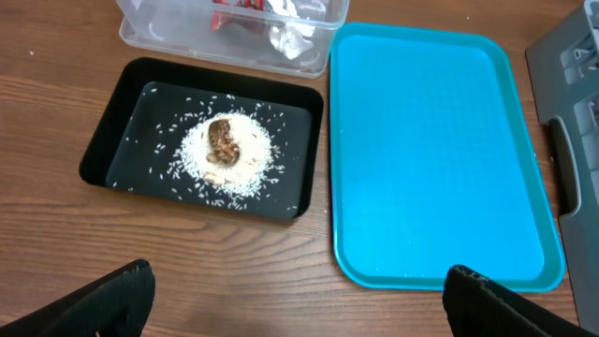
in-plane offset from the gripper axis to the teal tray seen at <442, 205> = right by 19.3cm, then down by 15.4cm
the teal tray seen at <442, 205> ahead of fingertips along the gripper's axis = 27.9cm
